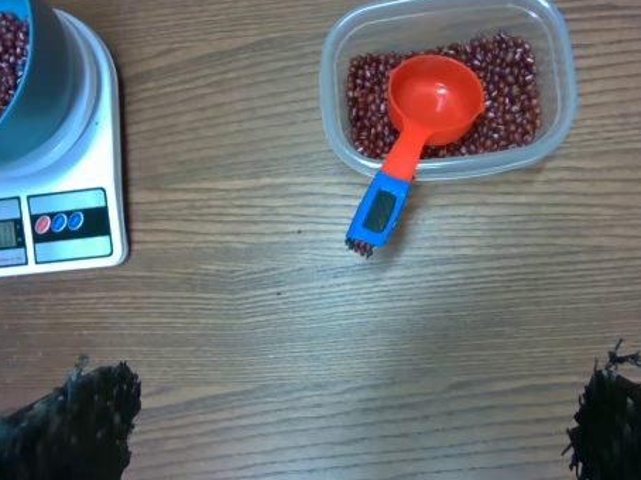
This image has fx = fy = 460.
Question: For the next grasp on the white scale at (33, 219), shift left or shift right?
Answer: Left.

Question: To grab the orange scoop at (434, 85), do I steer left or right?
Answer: Right.

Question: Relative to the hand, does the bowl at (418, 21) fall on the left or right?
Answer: Right.

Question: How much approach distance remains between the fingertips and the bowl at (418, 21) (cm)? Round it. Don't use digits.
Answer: Twenty-seven centimetres.

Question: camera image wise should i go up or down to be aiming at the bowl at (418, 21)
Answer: Up.

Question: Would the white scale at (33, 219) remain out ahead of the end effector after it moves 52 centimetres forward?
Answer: No.

